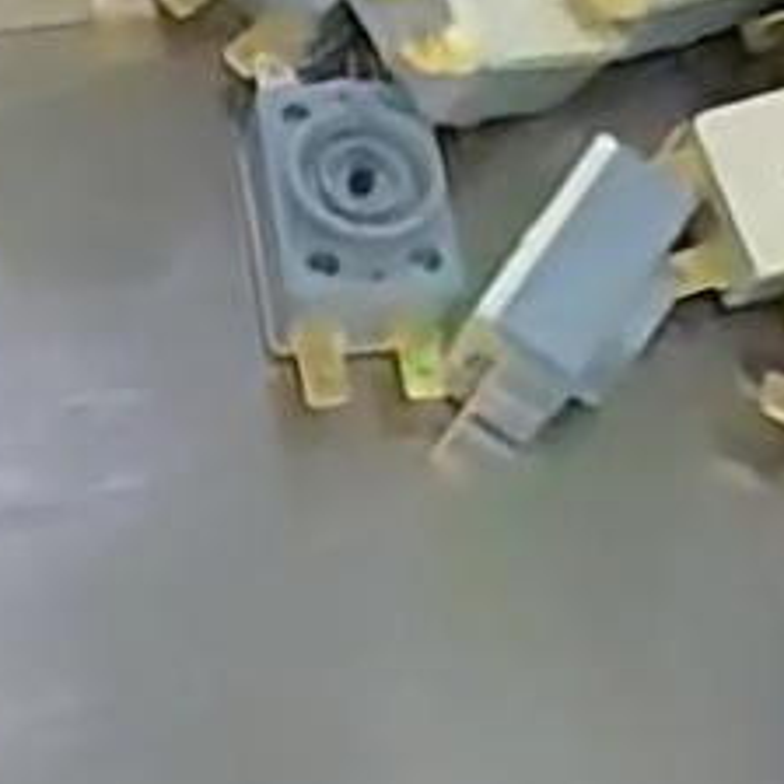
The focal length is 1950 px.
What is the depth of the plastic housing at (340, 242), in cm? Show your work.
Edge pixels: (292, 76), (328, 410)
Real size ~ 4.9 cm
Apparent size = sqrt((328 - 292)**2 + (410 - 76)**2) = 336 px
Distance = focal length * real size / apparent size = 1950 * 4.9 / 336 = 28.4 cm
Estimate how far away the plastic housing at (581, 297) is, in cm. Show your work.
Edge pixels: (660, 159), (444, 462)
Real size ~ 5.3 cm
Apparent size = sqrt((660 - 444)**2 + (462 - 159)**2) = 372 px
Distance = focal length * real size / apparent size = 1950 * 5.3 / 372 = 27.8 cm
